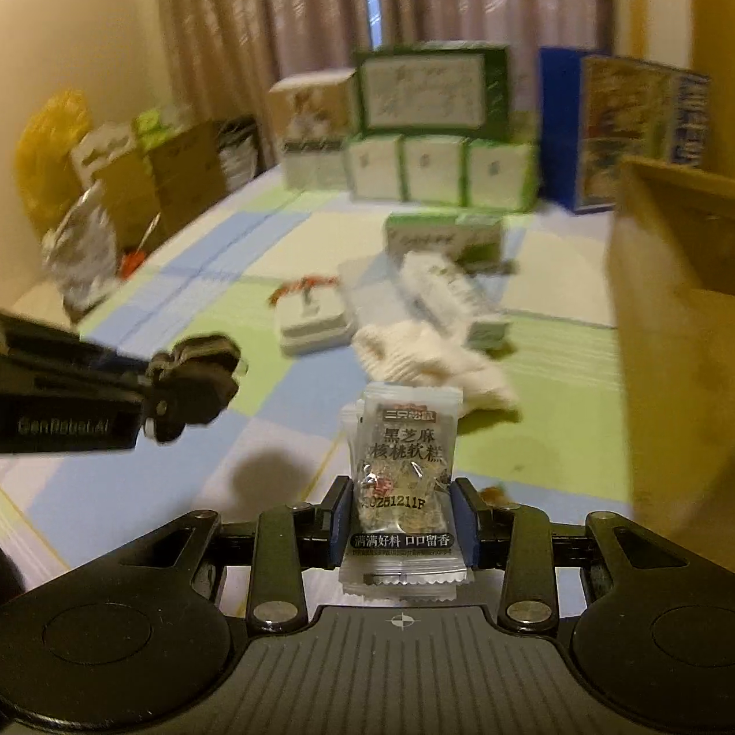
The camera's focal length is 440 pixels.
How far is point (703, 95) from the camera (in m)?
0.43
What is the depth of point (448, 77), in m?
0.43
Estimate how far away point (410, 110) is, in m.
0.48
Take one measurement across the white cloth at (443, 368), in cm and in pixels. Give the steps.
True size ≈ 12.4 cm
Edges: (356, 333), (518, 399)
Size in the image = √((518 - 356)² + (399 - 333)²) = 175 px
